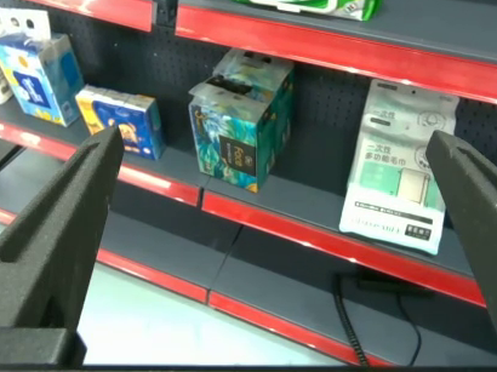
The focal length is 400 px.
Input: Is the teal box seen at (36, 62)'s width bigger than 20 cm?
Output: no
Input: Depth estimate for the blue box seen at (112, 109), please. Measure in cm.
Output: about 74.1 cm
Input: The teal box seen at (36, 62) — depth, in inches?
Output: about 29.9 in
